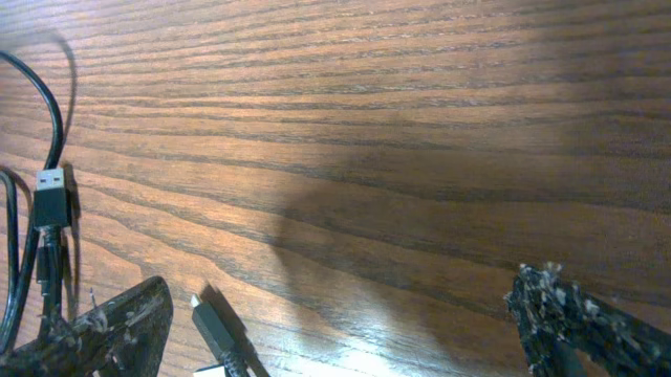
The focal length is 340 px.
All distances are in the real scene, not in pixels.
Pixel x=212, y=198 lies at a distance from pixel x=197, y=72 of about 6 centimeters.
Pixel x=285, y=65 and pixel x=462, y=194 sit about 9 centimeters from each other.
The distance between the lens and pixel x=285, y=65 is 15 centimeters.
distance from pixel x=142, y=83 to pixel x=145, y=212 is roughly 7 centimeters
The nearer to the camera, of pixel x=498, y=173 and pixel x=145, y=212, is pixel x=498, y=173.
